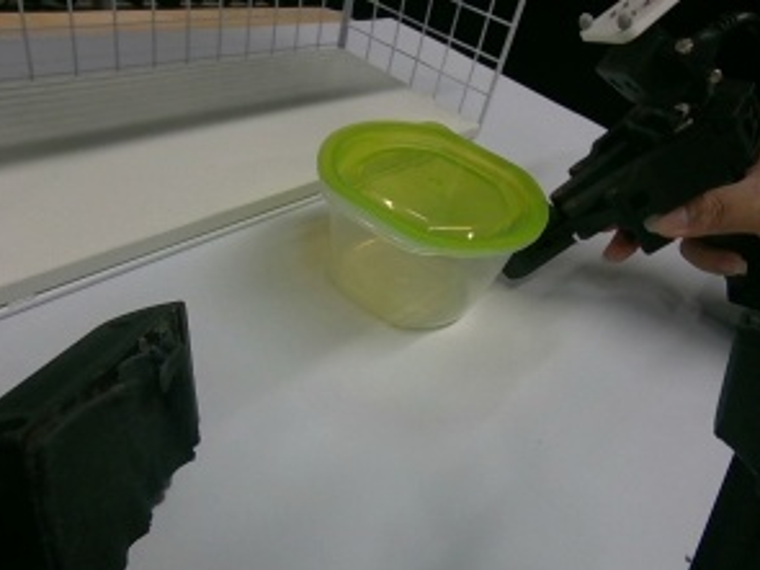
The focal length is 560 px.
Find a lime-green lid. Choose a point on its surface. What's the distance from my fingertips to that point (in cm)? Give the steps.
Where the fingertips would meet: pixel (452, 347), depth ≈ 11.4 cm
Lime-green lid: pixel (426, 194), depth ≈ 27.8 cm
Ahead = object depth - fingertip depth = 27.8 - 11.4 = 16.4 cm
Right of the fingertips ≈ 0.1 cm
Down from the fingertips ≈ -6.5 cm
Straight-line distance = √(ahead² + right² + down²) = √(16.4² + 0.1² + (-6.5)²) = 17.6 cm
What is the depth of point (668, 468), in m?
0.241
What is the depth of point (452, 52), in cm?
61.8
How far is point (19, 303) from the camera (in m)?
0.212
